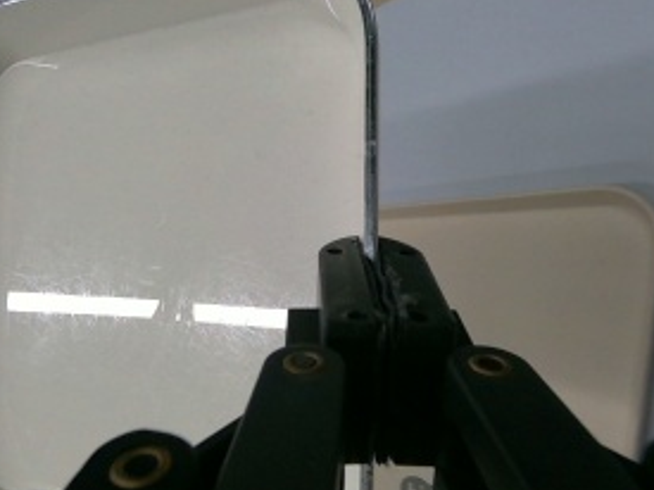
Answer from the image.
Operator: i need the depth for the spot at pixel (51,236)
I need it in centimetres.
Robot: 20.8 centimetres
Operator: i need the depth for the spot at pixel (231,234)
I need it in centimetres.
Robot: 17.7 centimetres
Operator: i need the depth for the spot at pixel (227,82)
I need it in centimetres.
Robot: 18.4 centimetres
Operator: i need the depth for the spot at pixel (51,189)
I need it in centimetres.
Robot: 21.1 centimetres
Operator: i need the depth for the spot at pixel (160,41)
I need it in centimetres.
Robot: 19.6 centimetres
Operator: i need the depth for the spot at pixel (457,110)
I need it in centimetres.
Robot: 38.5 centimetres
